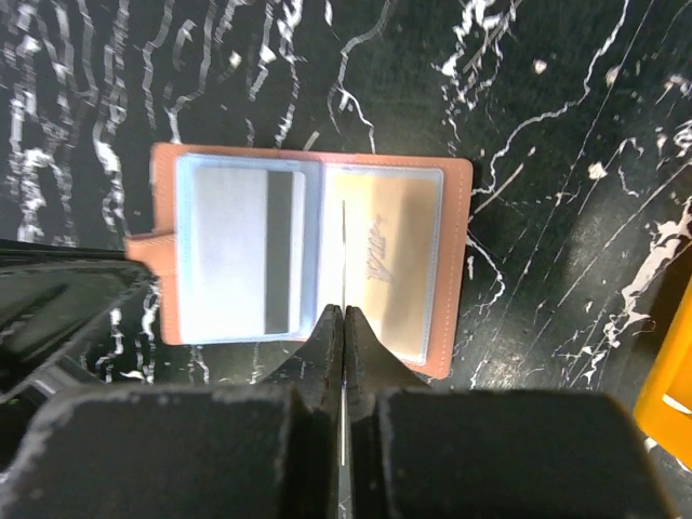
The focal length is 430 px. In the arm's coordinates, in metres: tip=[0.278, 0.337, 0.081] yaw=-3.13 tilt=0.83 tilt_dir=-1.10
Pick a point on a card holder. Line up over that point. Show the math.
Card holder: pixel (366, 235)
Where the gripper would land: (400, 287)
Gap right in the image: about -0.017 m
Gap up in the image: about 0.025 m
Image right, in the arm's axes = (cos(yaw), sin(yaw)) = (cos(-3.13), sin(-3.13)) = (-1.000, -0.012)
Image up, in the arm's axes = (-sin(yaw), cos(yaw)) = (0.012, -1.000)
Move = gap right * image right + gap up * image up = -0.017 * (-1.000, -0.012) + 0.025 * (0.012, -1.000) = (0.017, -0.025) m
Goal = tip + move = (0.278, 0.337) + (0.017, -0.025) = (0.295, 0.312) m
Distance to move = sqrt(0.017^2 + (-0.025)^2) = 0.030 m
Lined up before the move (within 0.02 m)? 0.030 >= 0.02, so no
